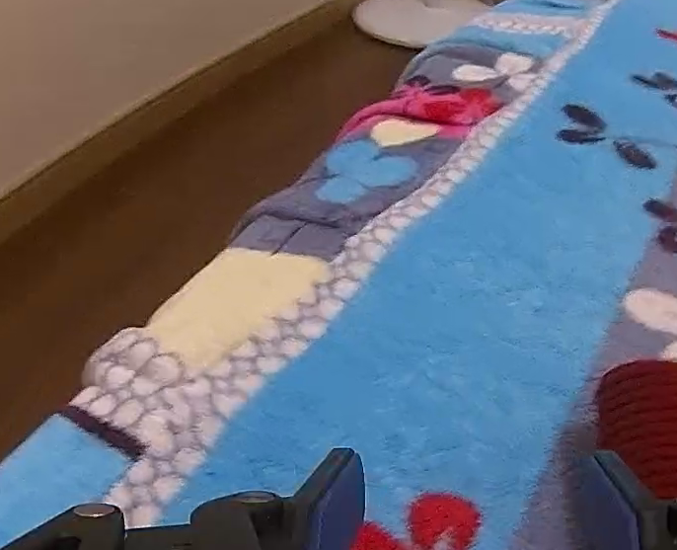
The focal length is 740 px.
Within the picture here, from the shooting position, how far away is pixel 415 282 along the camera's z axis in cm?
34.8

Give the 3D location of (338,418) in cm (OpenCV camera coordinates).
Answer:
(-0.1, 5.6, 28.6)

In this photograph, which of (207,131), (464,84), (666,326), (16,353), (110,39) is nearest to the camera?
(666,326)

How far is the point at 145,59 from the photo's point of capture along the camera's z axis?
1332 millimetres

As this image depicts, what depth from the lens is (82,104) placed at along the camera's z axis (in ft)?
4.071

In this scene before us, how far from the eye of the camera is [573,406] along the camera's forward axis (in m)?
0.293

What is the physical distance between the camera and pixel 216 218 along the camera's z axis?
1230 millimetres

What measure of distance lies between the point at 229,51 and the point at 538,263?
51.63 inches

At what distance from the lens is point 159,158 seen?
53.66 inches

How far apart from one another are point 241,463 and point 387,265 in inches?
5.13

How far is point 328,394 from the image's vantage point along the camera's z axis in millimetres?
294

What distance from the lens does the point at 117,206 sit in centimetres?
124.6

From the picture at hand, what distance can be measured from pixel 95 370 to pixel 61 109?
1019mm

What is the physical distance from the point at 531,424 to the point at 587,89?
327 mm

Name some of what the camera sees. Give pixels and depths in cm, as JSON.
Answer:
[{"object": "floral blanket", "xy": [460, 260], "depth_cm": 36.2}]

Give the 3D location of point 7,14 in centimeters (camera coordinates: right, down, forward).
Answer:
(-53.3, -39.8, 101.9)

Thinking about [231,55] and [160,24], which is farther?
[231,55]

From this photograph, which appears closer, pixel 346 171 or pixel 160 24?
pixel 346 171
